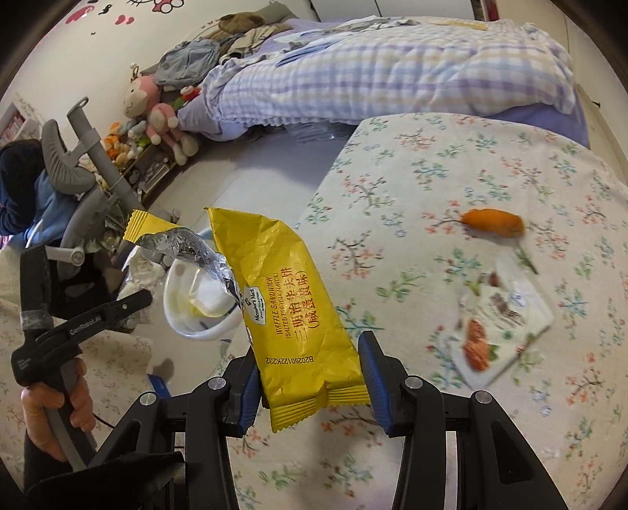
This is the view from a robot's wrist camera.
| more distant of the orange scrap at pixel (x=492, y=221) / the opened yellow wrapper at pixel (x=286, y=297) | orange scrap |
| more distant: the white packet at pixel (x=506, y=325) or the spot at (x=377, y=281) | spot at (x=377, y=281) |
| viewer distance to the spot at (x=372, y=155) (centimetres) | 30.0 |
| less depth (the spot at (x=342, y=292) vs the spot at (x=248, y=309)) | spot at (x=248, y=309) |
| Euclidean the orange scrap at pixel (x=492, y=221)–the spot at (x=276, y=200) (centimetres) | 75.1 |
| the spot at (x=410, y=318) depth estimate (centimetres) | 18.5 |
